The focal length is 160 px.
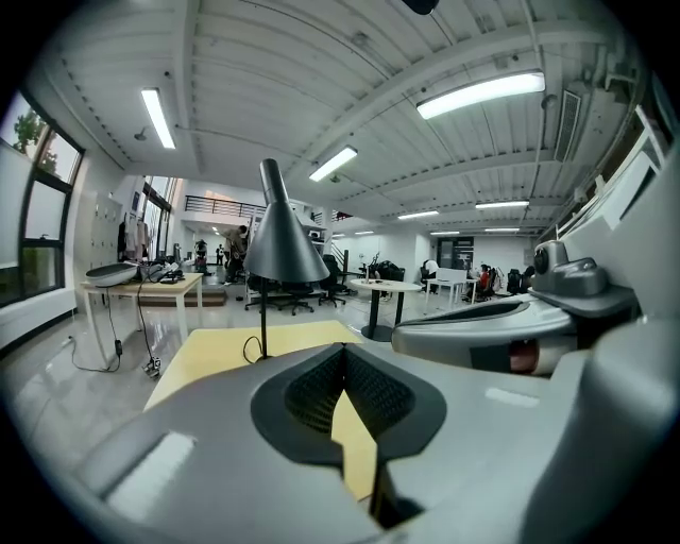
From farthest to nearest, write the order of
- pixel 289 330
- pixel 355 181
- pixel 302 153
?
pixel 355 181, pixel 302 153, pixel 289 330

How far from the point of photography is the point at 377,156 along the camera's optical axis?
294.89 inches

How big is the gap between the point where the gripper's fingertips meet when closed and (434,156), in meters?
9.734

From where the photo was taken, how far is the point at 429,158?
6945 millimetres

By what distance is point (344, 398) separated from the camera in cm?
91.8

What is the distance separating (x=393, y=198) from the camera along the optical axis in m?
12.273

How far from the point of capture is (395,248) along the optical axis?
1475.1 cm

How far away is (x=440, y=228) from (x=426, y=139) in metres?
10.745

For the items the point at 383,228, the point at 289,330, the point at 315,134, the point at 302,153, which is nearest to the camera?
the point at 289,330

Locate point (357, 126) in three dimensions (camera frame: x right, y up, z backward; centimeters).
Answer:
(43.2, 580.4, -545.4)

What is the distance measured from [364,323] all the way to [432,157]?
925.3 centimetres

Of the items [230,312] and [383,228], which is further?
[383,228]

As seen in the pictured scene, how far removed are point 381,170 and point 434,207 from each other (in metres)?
7.010

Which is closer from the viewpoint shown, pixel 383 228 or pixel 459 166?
pixel 459 166

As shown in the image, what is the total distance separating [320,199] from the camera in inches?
502.28

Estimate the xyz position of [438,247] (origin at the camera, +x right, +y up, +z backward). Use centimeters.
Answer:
(941.8, 193.5, -1523.9)

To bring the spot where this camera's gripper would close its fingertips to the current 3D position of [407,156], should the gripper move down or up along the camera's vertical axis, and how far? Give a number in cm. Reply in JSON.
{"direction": "up", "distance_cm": 573.9}

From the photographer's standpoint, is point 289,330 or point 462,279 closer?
point 289,330

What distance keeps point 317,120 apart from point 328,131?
0.695 metres

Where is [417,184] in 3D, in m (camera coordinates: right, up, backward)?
(4.425, 5.168, -9.068)

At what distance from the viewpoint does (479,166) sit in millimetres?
5957

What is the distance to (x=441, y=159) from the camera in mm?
6784

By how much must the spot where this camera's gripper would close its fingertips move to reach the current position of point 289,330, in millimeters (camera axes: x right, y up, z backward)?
(-700, -733, -1678)

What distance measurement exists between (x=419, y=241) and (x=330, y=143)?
1149.3 cm

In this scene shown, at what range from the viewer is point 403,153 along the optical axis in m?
6.925

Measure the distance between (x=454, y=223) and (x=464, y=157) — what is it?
372.91 inches

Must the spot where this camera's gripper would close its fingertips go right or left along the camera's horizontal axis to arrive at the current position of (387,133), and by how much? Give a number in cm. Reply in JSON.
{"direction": "right", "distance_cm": 173.7}
